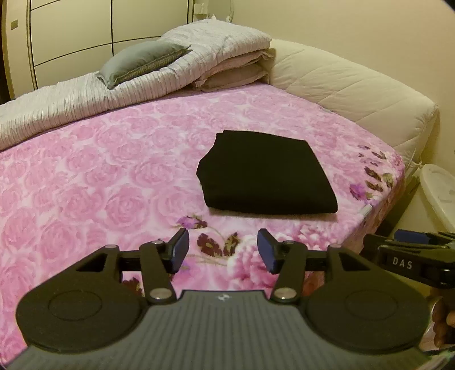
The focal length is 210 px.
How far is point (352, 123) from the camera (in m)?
0.754
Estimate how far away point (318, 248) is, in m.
0.327
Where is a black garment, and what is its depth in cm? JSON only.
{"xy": [248, 172], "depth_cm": 40.1}
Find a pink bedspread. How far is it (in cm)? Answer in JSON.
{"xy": [113, 178], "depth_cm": 44.6}
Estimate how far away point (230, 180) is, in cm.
38.6
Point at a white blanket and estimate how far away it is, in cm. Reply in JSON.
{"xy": [71, 94], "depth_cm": 66.0}
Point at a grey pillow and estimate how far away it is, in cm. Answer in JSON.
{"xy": [142, 58], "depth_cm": 76.6}
